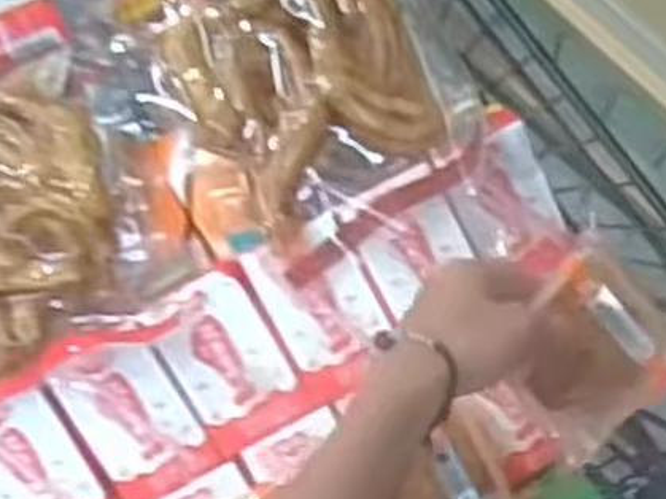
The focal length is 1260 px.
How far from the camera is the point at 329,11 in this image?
30.36 inches

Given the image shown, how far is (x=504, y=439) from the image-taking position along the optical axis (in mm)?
772

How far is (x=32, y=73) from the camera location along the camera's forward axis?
0.775 m

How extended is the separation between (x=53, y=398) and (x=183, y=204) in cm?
14.6

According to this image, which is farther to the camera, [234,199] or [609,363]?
[234,199]

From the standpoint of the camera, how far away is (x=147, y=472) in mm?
782

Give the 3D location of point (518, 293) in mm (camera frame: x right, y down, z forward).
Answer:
(102, 24, 683)

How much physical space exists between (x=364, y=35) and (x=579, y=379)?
0.811ft

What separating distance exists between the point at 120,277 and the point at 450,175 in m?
0.208

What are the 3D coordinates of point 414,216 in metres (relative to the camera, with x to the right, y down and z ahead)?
(0.050, -0.020, 0.776)

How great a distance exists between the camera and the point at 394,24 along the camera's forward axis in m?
0.775

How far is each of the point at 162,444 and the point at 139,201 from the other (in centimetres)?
14.9

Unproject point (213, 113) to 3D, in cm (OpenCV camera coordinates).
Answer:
(-7.1, -8.1, 77.3)

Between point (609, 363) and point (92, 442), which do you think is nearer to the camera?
point (609, 363)

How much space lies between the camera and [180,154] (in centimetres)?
82.1

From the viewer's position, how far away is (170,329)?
771 millimetres

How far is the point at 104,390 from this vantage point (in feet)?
2.525

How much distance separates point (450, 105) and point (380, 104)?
4.7cm

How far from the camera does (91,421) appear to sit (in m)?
0.774

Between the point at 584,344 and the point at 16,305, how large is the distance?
0.333 m
